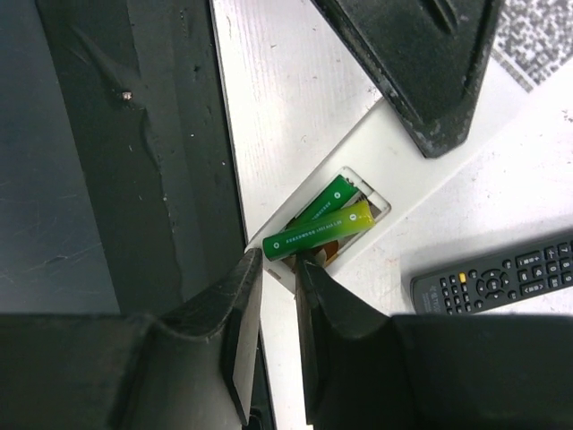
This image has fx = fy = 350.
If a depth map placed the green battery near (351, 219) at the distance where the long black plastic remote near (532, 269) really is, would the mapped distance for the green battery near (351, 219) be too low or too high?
too high

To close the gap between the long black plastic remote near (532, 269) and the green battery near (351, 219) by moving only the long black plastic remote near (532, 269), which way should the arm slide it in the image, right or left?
left

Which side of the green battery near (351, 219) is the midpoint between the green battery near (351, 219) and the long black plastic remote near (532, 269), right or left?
right

